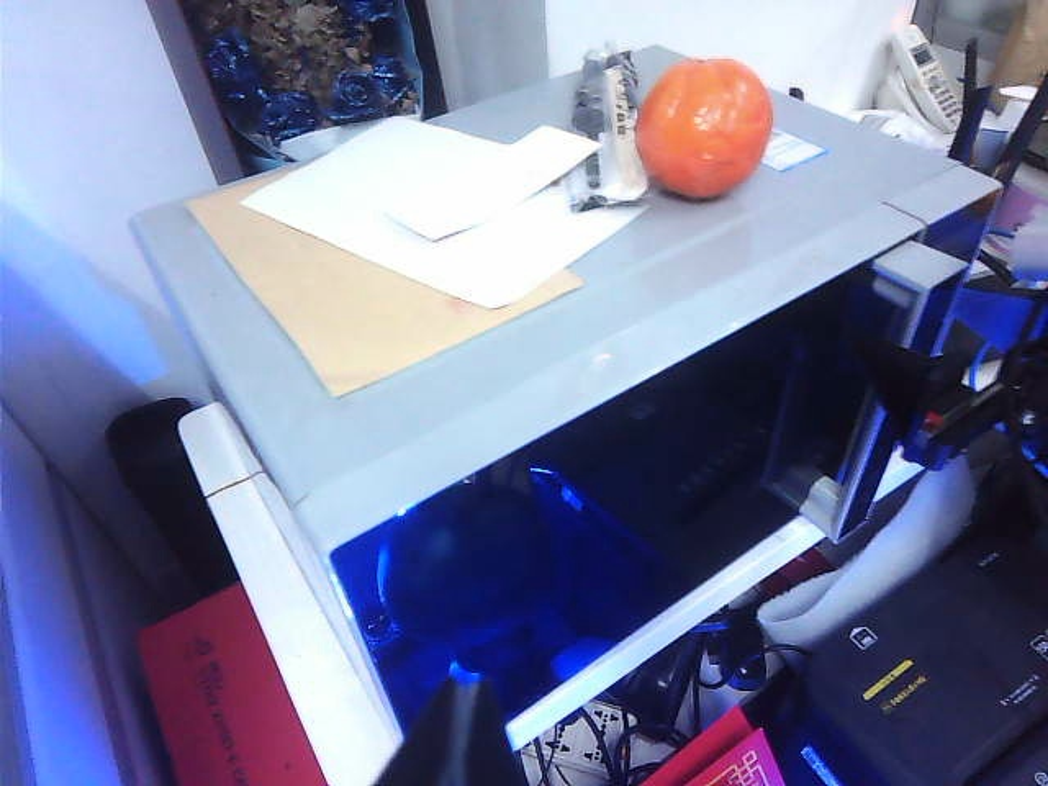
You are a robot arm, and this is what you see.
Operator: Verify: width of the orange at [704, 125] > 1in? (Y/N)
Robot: Y
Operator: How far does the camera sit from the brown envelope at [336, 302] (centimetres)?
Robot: It's roughly 39.1cm from the lens.
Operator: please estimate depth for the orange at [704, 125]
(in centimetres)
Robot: I'd estimate 40.2cm.
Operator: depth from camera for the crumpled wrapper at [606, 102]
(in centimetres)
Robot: Roughly 53.0cm from the viewpoint.
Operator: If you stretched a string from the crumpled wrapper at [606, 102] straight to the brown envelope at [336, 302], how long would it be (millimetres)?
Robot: Approximately 262mm.
